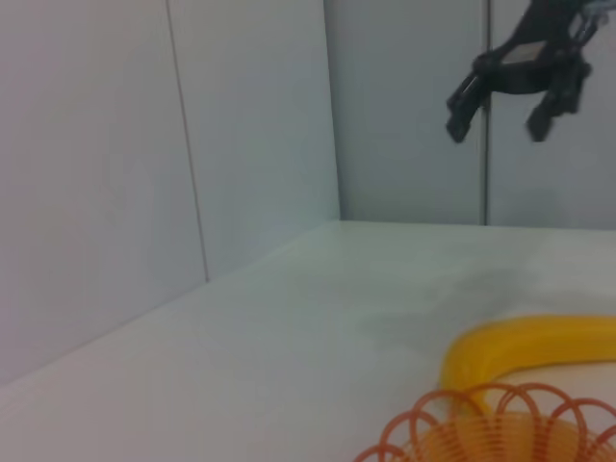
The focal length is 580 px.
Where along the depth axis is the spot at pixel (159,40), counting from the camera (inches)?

Approx. 27.1 inches

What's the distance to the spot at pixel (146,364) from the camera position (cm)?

Approx. 54.2 centimeters

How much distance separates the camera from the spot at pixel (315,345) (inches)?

Approx. 21.8 inches

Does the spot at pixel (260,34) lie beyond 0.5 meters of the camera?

Yep

